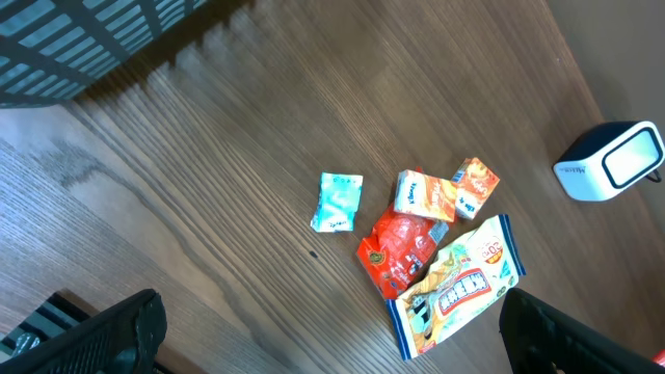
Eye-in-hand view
(1) Give me the position of the red pouch, taking the gripper's closed fingertip point as the reference, in cm along the camera axes (x right, y down, z forward).
Solution: (8.2, 4.5, 33.5)
